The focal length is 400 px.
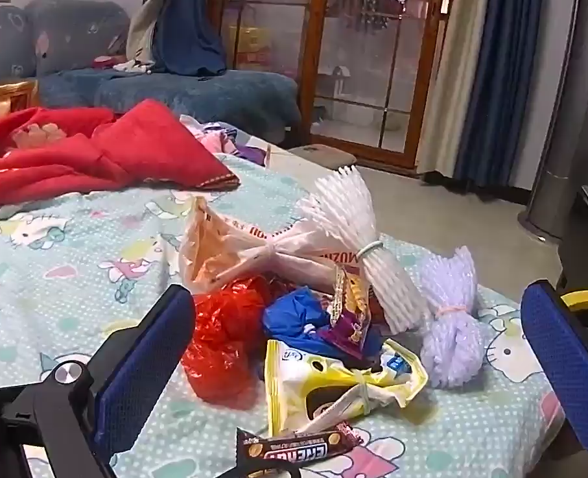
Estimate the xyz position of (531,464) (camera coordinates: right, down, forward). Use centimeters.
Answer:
(16.7, 17.9, 22.6)

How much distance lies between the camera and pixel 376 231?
0.301 meters

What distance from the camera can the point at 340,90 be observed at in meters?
2.527

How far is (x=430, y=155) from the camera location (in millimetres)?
2135

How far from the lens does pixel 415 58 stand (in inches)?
86.75

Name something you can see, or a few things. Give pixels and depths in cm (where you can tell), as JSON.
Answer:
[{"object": "lilac foam net", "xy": [454, 321]}, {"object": "white foam net", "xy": [354, 235]}, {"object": "red blanket", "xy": [30, 157], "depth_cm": 48.2}, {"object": "brown candy bar wrapper", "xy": [297, 447], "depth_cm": 21.6}, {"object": "red plastic bag", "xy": [221, 347], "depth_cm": 26.0}]

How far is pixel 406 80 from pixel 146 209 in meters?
2.218

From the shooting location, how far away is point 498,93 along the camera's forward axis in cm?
175.0

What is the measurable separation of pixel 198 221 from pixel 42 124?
46.8cm

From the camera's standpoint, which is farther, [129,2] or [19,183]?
[129,2]

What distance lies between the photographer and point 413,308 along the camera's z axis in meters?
0.288

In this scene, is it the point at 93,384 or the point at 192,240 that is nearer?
the point at 93,384

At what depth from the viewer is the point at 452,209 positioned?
1.982 metres

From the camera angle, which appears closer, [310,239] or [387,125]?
[310,239]

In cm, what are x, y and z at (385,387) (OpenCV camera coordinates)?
(5.9, 10.3, 25.5)

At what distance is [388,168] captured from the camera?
7.924 ft

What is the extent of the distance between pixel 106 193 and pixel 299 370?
40.5 centimetres

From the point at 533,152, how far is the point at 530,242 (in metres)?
0.604
